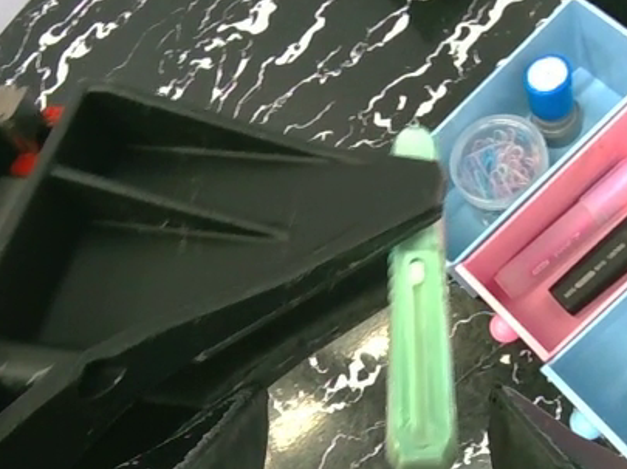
How wide does the blue-capped bottle at pixel (x=555, y=109) measure (inches)? No need to be exact. Return JSON.
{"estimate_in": 1}
What's the camera's distance to the blue-capped bottle at pixel (x=555, y=109) (inches)? No need to be exact. Return JSON.
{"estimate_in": 15}
